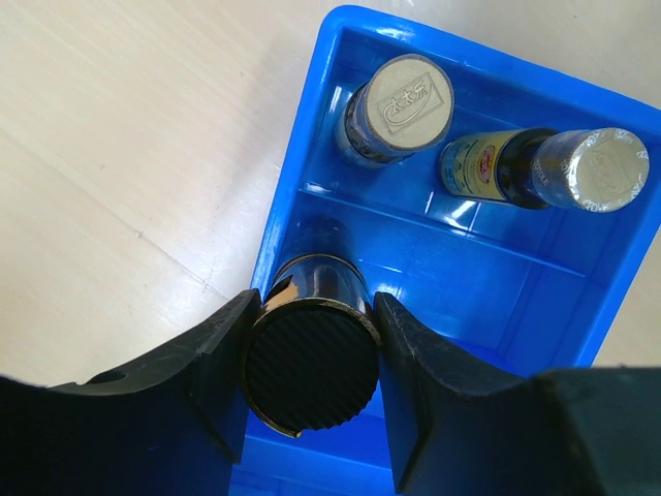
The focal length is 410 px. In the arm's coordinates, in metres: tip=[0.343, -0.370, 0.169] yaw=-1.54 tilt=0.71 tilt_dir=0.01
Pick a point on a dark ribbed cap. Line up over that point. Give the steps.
Dark ribbed cap: at (309, 368)
Spot straight below the gripper: (317, 297)
Gap right in the image ≈ -0.001 m
Gap up in the image ≈ -0.010 m
Image right, in the arm's axes = (cos(yaw), sin(yaw)) = (cos(-1.54), sin(-1.54)) = (0.031, -1.000)
Image up, in the arm's axes = (-sin(yaw), cos(yaw)) = (1.000, 0.031)
Move = gap right × image right + gap up × image up = -0.001 × (0.031, -1.000) + (-0.010) × (1.000, 0.031) = (-0.010, 0.001) m
New position = tip + move = (0.343, -0.370) + (-0.010, 0.001) = (0.333, -0.369) m
Distance to move = √((-0.010)² + 0.001²) = 0.010 m
Lined up already (within 0.02 m)? 0.010 < 0.02, so yes
